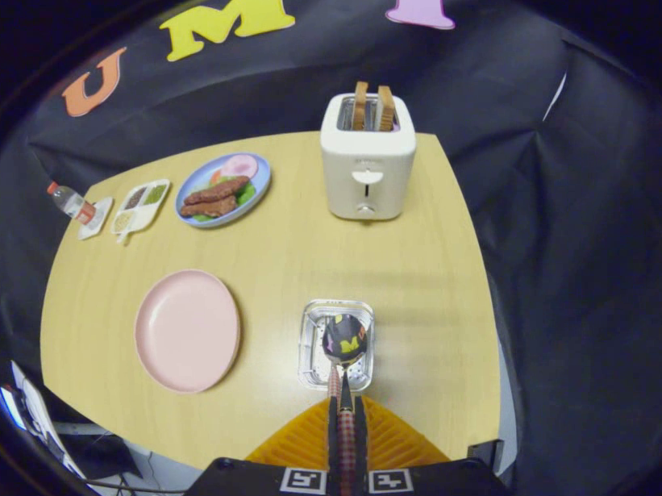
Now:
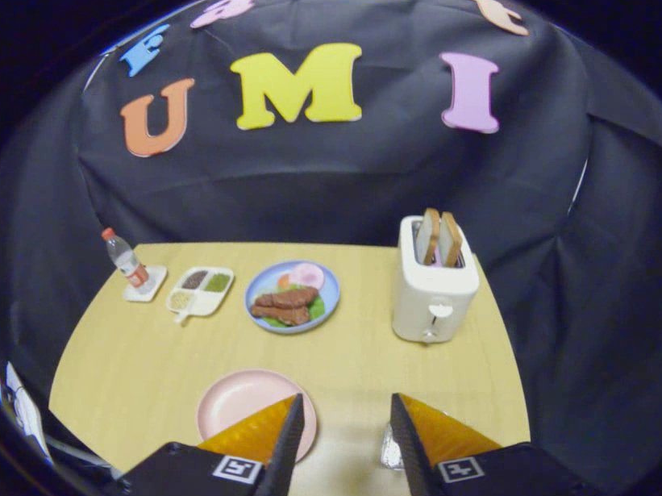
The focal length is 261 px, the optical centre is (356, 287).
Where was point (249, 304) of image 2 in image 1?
[179, 206]
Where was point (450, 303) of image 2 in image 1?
[380, 169]
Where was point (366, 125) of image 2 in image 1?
[300, 28]
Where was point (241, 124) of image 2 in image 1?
[171, 58]
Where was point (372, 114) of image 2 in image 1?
[306, 19]
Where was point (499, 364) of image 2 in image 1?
[458, 249]
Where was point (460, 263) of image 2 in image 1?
[396, 128]
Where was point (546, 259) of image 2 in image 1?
[523, 152]
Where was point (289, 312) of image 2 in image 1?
[216, 204]
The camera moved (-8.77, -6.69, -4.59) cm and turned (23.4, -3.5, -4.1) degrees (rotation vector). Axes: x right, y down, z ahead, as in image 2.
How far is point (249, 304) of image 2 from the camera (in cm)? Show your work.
Match in image 1: (179, 206)
Lens distortion: too large to triangulate
Estimated depth ≈ 51.1 cm
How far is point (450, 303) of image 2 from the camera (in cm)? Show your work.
Match in image 1: (380, 169)
Lens distortion: too large to triangulate
Estimated depth ≈ 37.7 cm
